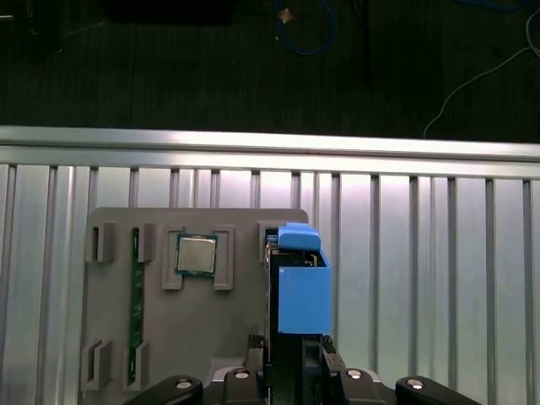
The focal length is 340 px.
I'd like to know the width of the small square chip. Tell me briefly.
Answer: 0.035 metres or so.
Find the distance between the small square chip and the camera. Answer in a sentence.
Answer: That's 0.302 metres.
